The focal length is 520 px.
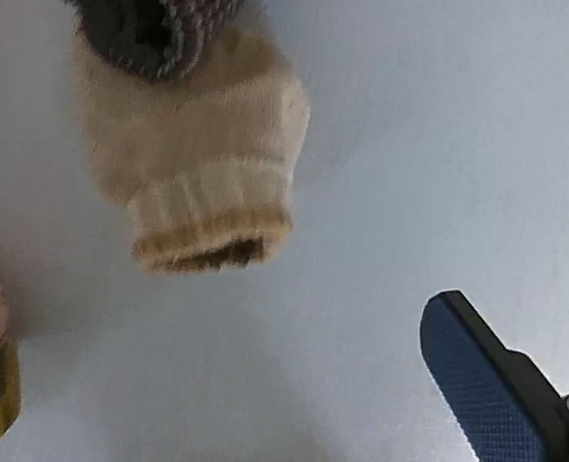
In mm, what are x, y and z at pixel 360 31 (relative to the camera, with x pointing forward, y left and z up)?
(163, -27, 65)

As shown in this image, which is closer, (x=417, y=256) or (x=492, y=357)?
(x=492, y=357)

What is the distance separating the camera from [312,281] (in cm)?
18.5

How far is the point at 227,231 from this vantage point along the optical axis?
0.423ft

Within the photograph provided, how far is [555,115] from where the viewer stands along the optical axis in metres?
0.173

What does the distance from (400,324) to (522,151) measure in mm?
77

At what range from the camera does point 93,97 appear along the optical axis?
133 mm

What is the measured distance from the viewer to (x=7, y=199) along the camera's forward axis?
0.174 meters

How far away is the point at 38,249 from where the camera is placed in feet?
0.587

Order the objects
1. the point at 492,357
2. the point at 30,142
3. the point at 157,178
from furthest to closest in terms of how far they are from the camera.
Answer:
the point at 30,142, the point at 157,178, the point at 492,357

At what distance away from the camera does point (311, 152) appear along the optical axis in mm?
173

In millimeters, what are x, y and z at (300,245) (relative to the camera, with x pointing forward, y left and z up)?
(181, -5, -5)

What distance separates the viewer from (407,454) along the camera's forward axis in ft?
0.682

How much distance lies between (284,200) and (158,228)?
0.034 meters

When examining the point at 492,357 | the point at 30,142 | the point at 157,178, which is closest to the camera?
the point at 492,357

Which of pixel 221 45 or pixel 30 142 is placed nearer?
pixel 221 45

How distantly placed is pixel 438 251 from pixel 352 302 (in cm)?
3.6

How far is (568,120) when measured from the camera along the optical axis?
0.174 metres

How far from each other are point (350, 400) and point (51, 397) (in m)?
0.122

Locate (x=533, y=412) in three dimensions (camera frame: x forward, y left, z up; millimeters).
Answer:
(70, -38, -29)

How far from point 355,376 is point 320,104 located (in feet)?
0.337

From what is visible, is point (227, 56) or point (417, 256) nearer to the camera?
point (227, 56)

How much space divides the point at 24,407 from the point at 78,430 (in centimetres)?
2.5
